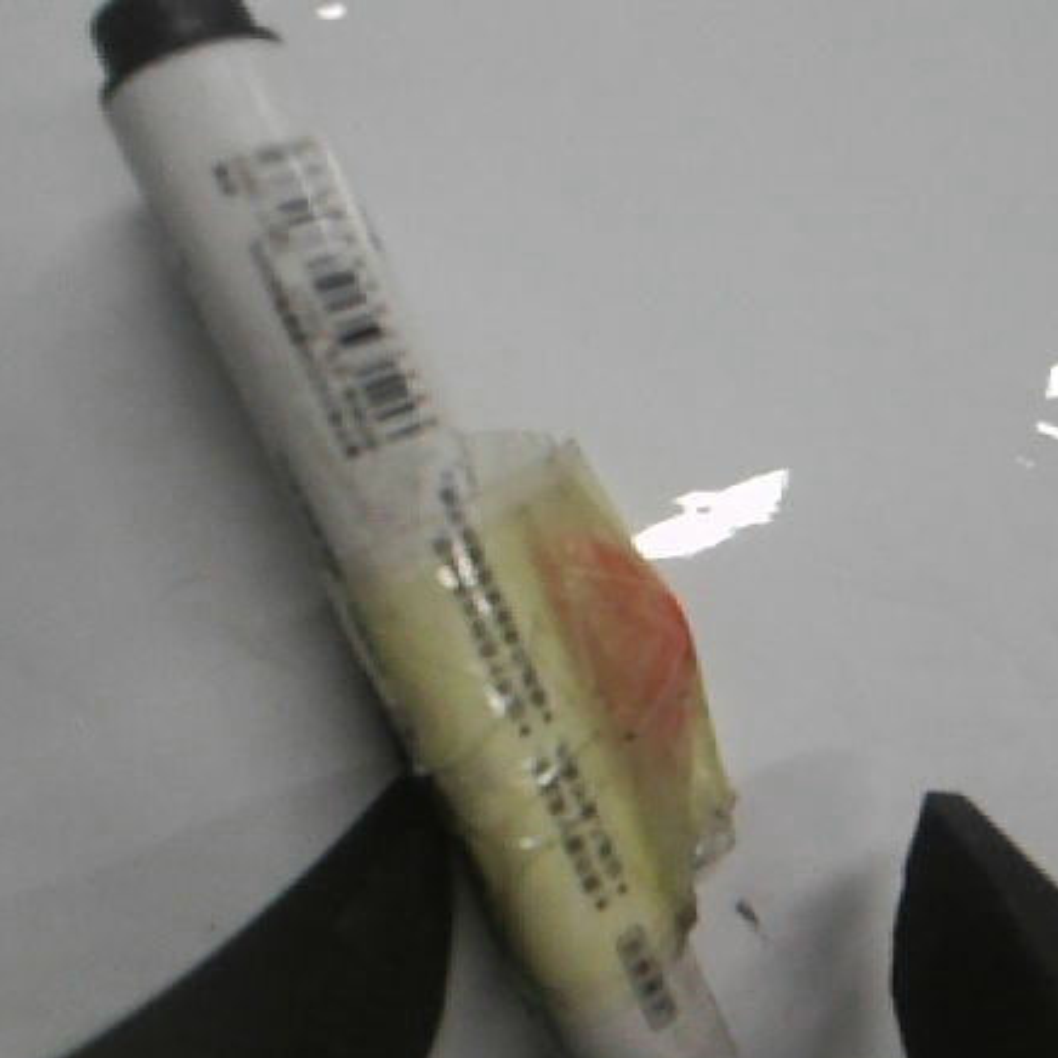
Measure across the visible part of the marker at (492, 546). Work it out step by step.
True size ≈ 2.6 cm
Opposite edges: (342, 623), (597, 493)
Apparent size = √((597 - 342)² + (623 - 493)²) = 286 px
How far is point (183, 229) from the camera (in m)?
0.09
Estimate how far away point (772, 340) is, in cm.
13.0
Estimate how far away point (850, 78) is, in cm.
13.2
